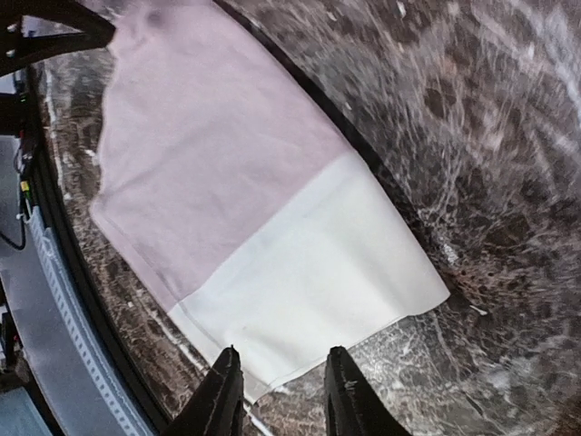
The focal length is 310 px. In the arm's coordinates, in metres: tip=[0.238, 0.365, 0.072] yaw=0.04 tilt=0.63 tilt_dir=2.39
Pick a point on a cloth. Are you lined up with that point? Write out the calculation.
Cloth: at (260, 232)
Going straight down, the gripper lands at: (337, 322)
Offset right in the picture ≈ -0.042 m
Offset up in the picture ≈ 0.044 m
Picture right, in the arm's axes = (cos(yaw), sin(yaw)) = (cos(0.04), sin(0.04)) = (0.999, 0.040)
Picture up, in the arm's axes = (-sin(yaw), cos(yaw)) = (-0.040, 0.999)
Move = offset right · picture right + offset up · picture up = -0.042 · (0.999, 0.040) + 0.044 · (-0.040, 0.999) = (-0.044, 0.042) m
Target = tip + move = (0.238, 0.365) + (-0.044, 0.042) = (0.194, 0.407) m
Length of the move = √((-0.044)² + 0.042²) = 0.061 m
Lined up (within 0.02 m)? 0.061 ≥ 0.02, so no
